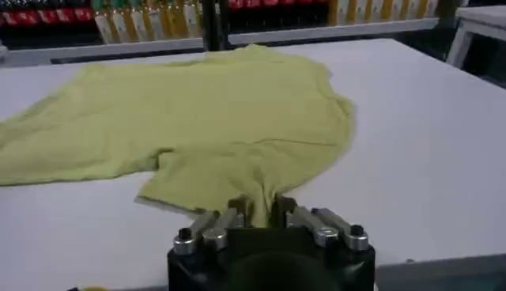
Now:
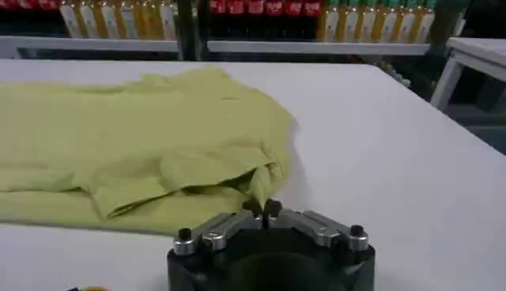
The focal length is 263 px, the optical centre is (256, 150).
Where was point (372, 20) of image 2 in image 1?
[381, 1]
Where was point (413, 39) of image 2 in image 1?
[422, 14]
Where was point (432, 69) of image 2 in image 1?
[441, 42]
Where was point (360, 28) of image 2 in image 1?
[370, 9]
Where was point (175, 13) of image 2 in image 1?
[198, 12]
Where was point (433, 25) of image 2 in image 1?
out of view
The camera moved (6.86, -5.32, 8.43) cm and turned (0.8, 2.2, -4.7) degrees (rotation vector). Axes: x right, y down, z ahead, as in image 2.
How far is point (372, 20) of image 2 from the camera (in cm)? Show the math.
Same point in image 1: (381, 1)
Lens distortion: small
Without the rotation = (381, 1) rotated by (-0.8, -2.2, 4.7) degrees = (379, 18)
Disparity in x = 379 − 372 = 7 px, too small to triangulate
Depth ≈ 99.8 cm
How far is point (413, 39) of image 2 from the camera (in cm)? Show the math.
Same point in image 1: (422, 14)
Lens distortion: small
Without the rotation = (422, 14) rotated by (-0.8, -2.2, 4.7) degrees = (417, 35)
Disparity in x = 417 − 413 = 4 px, too small to triangulate
Depth ≈ 103.9 cm
